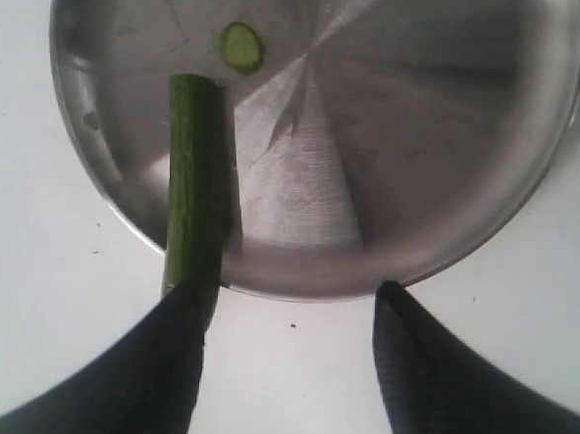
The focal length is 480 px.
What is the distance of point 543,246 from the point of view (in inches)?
9.96

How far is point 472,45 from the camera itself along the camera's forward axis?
0.241m

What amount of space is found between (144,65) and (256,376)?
18.1 centimetres

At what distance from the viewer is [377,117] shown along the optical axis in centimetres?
25.1

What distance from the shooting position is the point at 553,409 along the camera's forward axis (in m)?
0.070

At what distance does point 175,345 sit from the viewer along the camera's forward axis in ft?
0.306

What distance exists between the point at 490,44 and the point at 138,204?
0.202m

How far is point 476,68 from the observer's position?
243mm

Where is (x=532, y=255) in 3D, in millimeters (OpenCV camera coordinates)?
(124, 19, 254)

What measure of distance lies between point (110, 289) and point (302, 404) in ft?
0.408

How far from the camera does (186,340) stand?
10.2 centimetres

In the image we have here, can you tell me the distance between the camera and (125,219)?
26.7 cm

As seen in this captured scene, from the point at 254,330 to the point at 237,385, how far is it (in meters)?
0.033

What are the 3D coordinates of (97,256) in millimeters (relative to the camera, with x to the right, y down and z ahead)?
(-109, 22, 275)

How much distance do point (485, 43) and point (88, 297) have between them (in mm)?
252

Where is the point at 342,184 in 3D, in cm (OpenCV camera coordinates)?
(2.8, -1.7, 25.7)

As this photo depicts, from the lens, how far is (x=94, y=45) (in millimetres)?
253

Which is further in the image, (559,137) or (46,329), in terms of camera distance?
(46,329)
